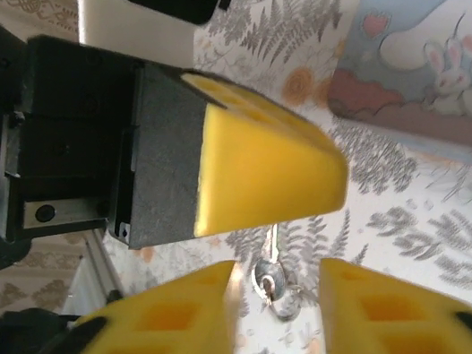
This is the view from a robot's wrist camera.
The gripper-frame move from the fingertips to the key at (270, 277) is 0.00m left, 0.15m down and 0.14m forward.
